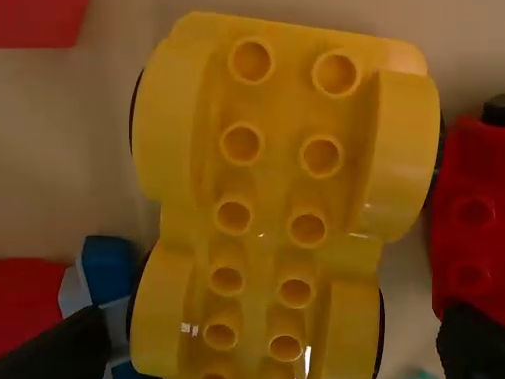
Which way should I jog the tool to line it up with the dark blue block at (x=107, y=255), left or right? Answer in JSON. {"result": "left"}
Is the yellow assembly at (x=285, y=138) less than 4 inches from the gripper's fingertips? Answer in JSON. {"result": true}
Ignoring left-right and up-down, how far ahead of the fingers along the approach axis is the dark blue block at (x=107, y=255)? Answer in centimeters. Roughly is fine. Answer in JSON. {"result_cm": 2}
